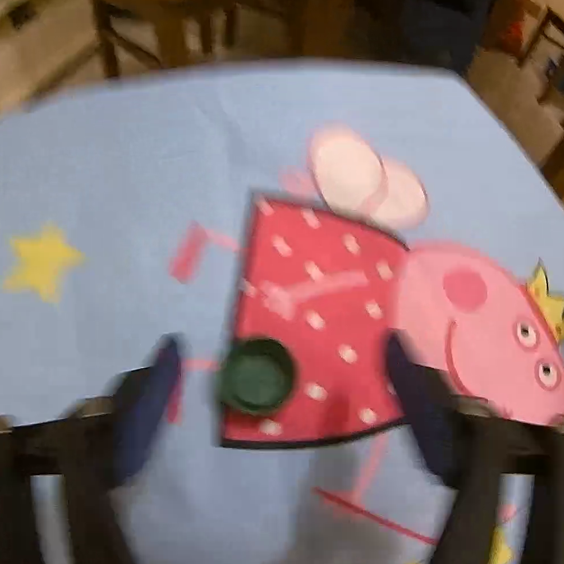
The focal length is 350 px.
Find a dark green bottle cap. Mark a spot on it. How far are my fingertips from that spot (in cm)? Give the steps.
Where the fingertips would meet: pixel (277, 338), depth ≈ 13.1 cm
Dark green bottle cap: pixel (257, 372), depth ≈ 14.3 cm
Forward = object depth − fingertip depth = 14.3 − 13.1 = 1.2 cm
Right of the fingertips ≈ -0.9 cm
Down from the fingertips ≈ 1.8 cm
Straight-line distance = √(forward² + right² + down²) = √(1.2² + (-0.9)² + 1.8²) = 2.3 cm
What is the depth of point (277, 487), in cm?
12.1
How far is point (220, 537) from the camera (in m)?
0.106
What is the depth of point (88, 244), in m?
0.172
